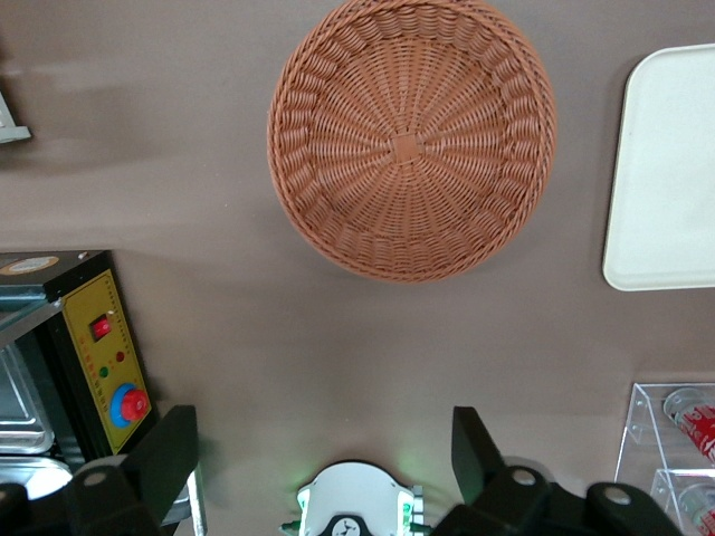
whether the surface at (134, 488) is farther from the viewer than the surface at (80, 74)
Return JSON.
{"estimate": false}
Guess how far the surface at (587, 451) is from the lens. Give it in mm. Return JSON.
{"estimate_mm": 640}
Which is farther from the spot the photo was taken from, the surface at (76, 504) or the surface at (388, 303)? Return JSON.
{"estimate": "surface at (388, 303)"}
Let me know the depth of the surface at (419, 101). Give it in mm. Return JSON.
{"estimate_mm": 464}
